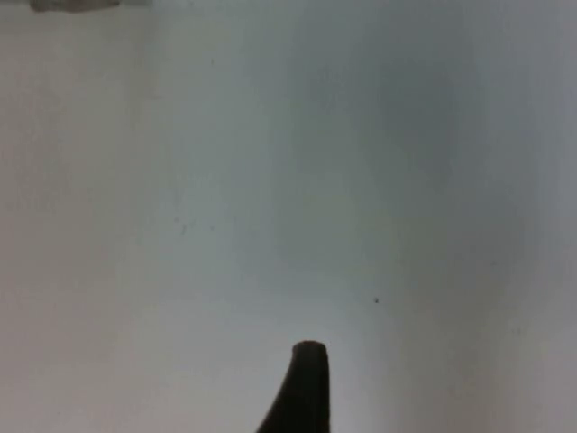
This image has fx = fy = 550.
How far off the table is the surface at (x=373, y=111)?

0mm

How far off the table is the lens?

303mm

